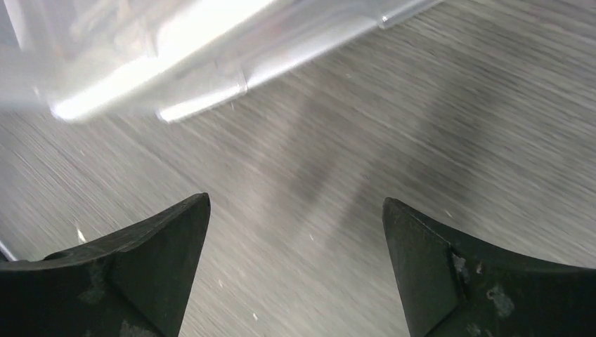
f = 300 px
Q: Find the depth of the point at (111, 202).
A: around 0.261 m
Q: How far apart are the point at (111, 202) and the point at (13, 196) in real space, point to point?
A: around 0.163 m
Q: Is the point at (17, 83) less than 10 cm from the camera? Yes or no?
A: no
